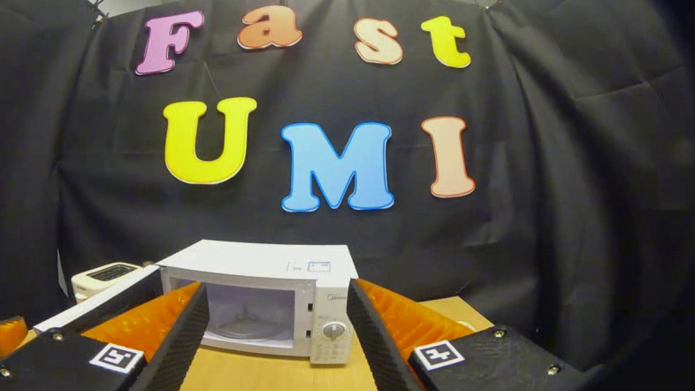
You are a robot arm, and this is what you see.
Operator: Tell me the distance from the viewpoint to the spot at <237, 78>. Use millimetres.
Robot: 814
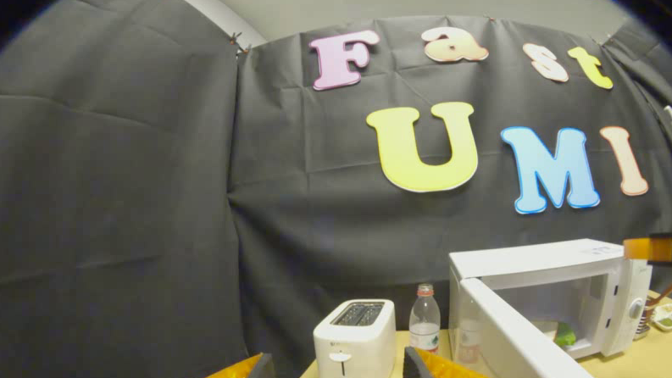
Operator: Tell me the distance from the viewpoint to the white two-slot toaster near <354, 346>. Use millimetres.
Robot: 382
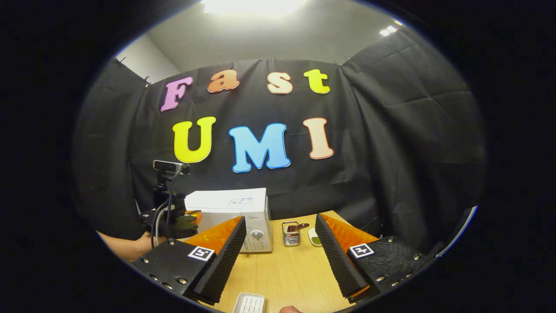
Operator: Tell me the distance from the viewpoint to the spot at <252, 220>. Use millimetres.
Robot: 415
